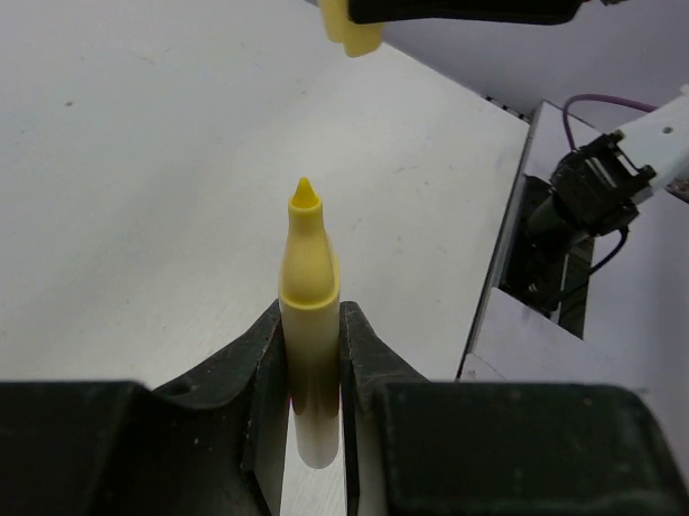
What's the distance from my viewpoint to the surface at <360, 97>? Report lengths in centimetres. 59.4
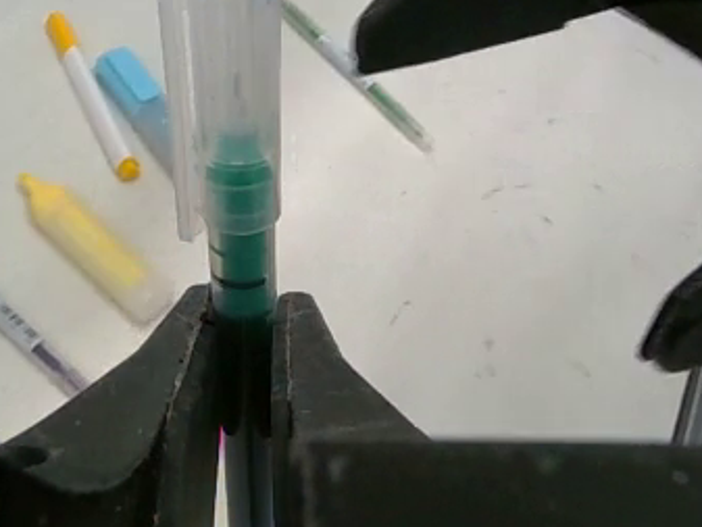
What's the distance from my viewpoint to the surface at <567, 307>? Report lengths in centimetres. 47.3
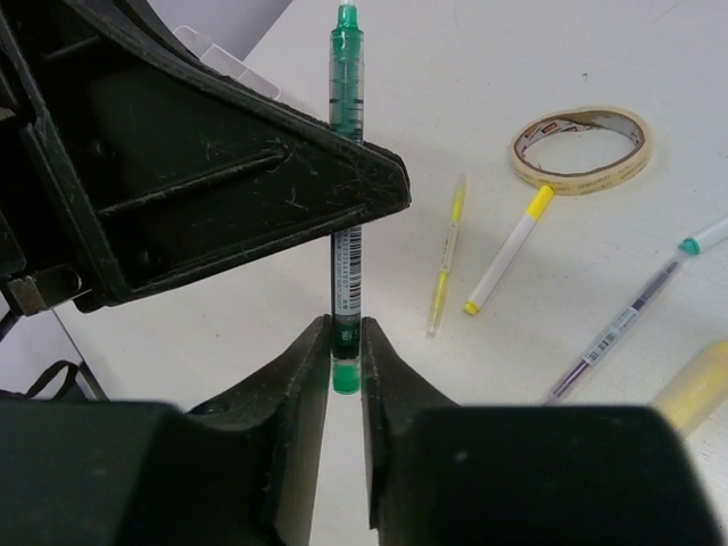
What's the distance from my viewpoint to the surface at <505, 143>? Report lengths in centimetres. 40.6
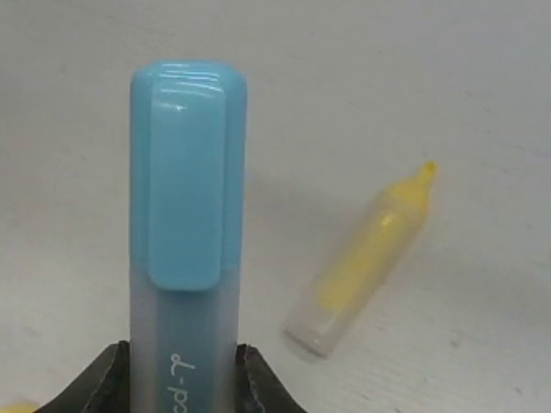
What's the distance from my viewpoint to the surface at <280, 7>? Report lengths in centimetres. 37.0
